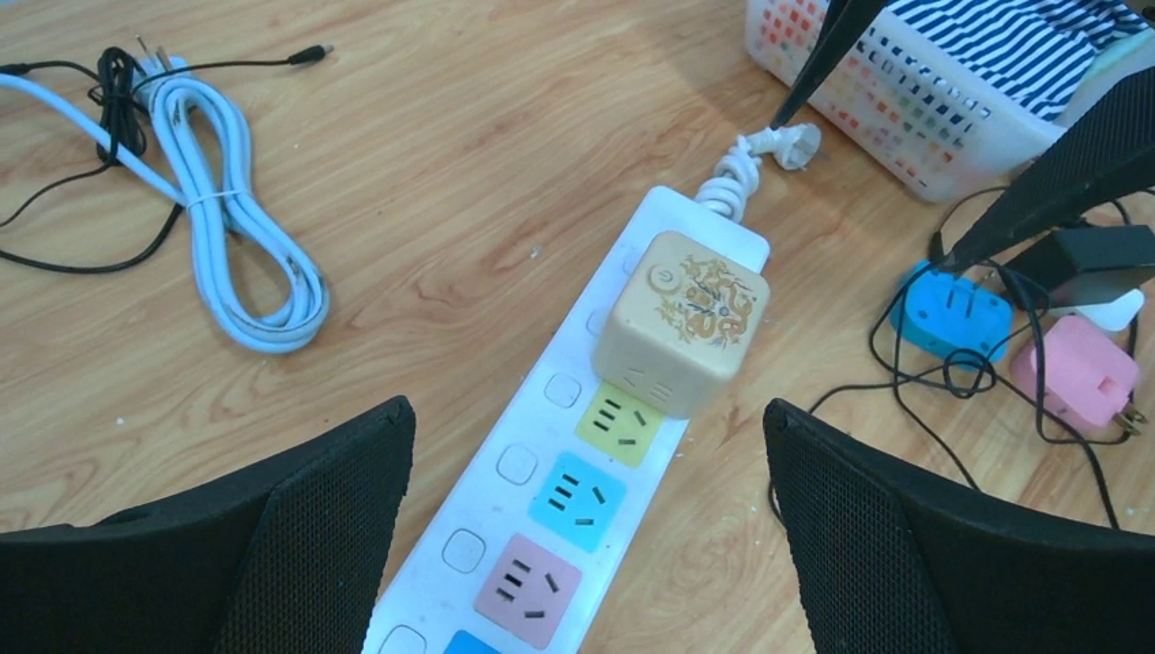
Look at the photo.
If the photo is cropped starting at the lower edge, would the white power strip be removed before the beige plug? yes
To reach the white basket at column 948, row 132 from the image centre, should the gripper move towards or away from the image's left edge? away from
When the white power strip and the beige plug are slid together sideways, which edge of the white power strip makes contact, right or left? right
Which of the white power strip or the beige plug sits with a smaller gap to the image's upper border? the beige plug
Suppose the white power strip is rotated so it points at the beige plug. Does it then point left or right in the camera's view? right
